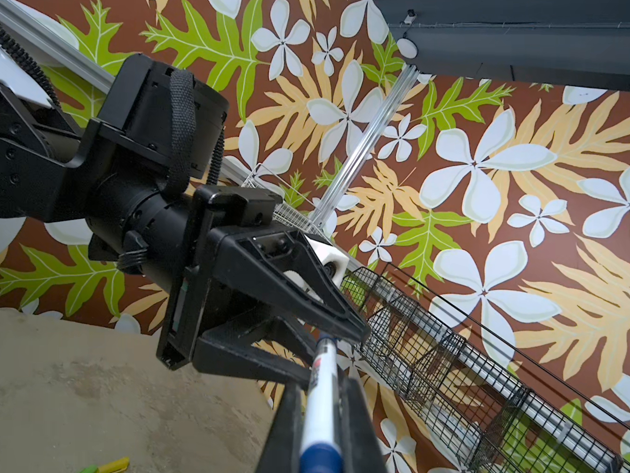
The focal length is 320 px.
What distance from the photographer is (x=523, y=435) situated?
20.22 inches

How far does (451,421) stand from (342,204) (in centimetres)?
55.5

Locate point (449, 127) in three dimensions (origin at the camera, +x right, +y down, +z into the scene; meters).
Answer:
(0.336, -0.257, 0.785)

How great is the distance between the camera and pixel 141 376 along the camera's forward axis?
2.032 ft

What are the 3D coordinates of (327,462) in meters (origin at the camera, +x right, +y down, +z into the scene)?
(0.003, 0.043, 0.068)

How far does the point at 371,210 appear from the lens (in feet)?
2.800

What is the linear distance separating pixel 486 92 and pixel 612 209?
1.211 ft

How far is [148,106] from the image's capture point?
20.0cm

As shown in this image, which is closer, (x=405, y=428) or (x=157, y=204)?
(x=157, y=204)

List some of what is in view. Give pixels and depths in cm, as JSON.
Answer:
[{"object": "yellow cap", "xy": [113, 467], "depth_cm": 43.9}]

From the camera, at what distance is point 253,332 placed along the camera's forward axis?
18.7cm

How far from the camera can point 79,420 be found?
0.472 meters

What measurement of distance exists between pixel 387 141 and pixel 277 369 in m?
0.832

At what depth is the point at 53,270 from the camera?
61.1 centimetres

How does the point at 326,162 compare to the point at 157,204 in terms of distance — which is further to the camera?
the point at 326,162

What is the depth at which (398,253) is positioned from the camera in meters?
0.758

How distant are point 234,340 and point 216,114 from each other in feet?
0.468

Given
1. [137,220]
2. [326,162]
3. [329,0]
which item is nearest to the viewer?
[137,220]
